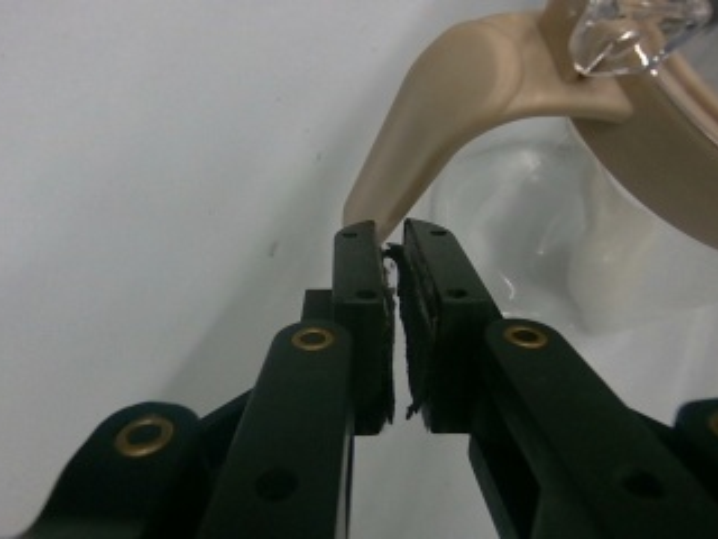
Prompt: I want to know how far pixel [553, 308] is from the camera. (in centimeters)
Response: Around 16.1 centimeters.

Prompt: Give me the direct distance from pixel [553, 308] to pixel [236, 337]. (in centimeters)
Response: Roughly 10.2 centimeters.

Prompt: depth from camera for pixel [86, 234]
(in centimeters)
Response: Roughly 14.0 centimeters from the viewpoint.

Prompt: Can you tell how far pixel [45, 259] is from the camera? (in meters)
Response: 0.135 meters or so.

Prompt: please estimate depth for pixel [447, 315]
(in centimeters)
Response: About 8.1 centimeters from the camera.

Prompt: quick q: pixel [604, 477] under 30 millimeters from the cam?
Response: Nope.

